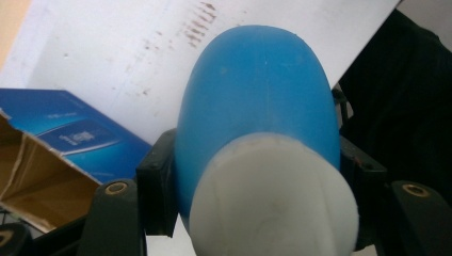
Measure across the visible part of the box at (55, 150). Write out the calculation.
Real span ~ 19.2 cm
Endpoints: (17, 214), (85, 103)
Span in pixels = sqrt((85 - 17)**2 + (214 - 103)**2) = 130 px
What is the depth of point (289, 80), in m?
0.073
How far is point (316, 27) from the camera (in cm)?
36.7
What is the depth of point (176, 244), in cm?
45.6
